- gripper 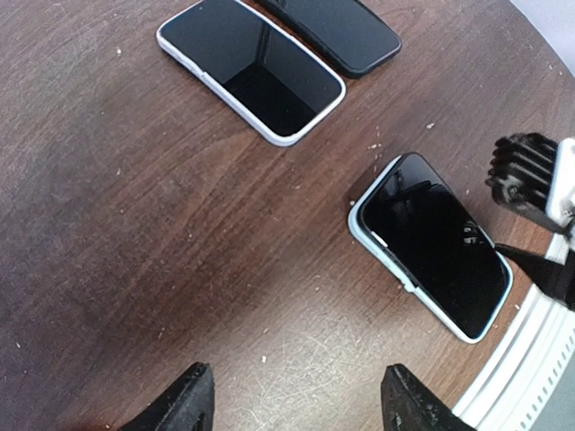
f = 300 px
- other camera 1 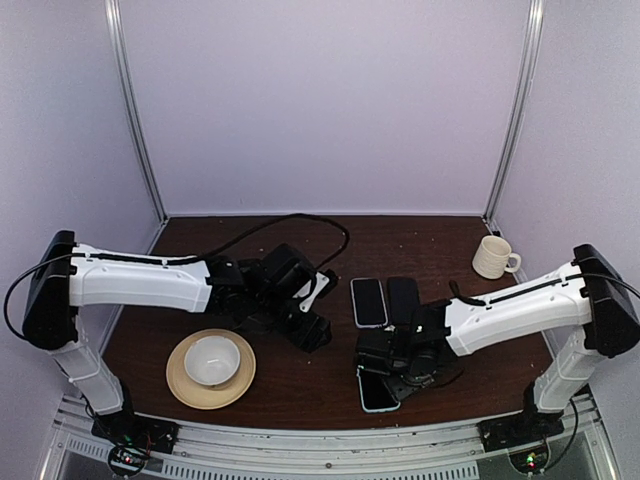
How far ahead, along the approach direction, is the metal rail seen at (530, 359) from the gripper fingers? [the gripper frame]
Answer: 8.1 cm
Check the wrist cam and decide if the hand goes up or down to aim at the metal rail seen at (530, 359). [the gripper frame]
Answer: down
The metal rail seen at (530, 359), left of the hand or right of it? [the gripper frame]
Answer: right
